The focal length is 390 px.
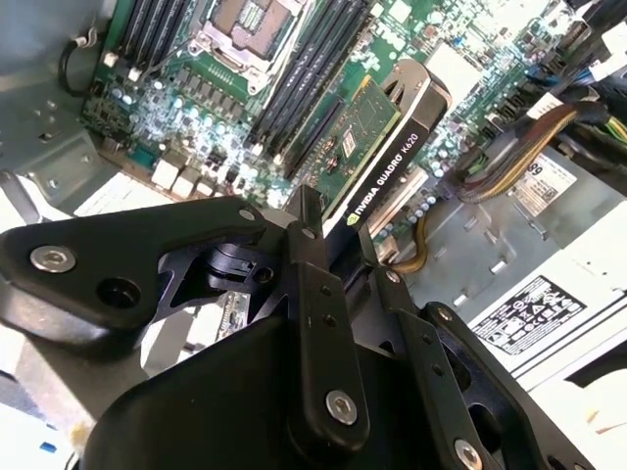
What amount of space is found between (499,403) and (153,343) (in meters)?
0.38

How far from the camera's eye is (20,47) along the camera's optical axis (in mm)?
223

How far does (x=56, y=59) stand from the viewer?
271 mm

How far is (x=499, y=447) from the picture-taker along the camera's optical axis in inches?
3.36

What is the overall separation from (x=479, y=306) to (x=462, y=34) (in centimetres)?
21.5

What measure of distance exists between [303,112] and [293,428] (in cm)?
31.2

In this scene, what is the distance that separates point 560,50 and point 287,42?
22.1 centimetres

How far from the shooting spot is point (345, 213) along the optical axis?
13.8cm

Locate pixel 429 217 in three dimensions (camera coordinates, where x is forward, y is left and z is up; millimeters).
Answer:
(386, -117, 16)

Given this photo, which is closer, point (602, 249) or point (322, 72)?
point (602, 249)

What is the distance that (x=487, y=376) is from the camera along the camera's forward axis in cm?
9.6

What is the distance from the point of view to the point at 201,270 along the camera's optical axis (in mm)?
107

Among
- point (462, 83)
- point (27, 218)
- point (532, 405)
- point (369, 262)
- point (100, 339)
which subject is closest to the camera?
point (100, 339)

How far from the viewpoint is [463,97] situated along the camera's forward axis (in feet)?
1.08

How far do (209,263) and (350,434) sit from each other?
0.06 m

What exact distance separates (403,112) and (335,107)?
8.10 inches

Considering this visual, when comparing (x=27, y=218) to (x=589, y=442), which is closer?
(x=27, y=218)

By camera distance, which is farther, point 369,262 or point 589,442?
point 589,442

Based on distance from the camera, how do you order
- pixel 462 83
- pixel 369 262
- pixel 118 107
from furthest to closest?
pixel 118 107
pixel 462 83
pixel 369 262

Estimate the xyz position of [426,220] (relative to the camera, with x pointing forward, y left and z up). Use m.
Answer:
(0.388, -0.114, 0.014)

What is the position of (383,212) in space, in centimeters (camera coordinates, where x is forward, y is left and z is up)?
(37.9, -6.9, 2.1)

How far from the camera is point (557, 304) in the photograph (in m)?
0.27

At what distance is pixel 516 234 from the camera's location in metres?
0.28
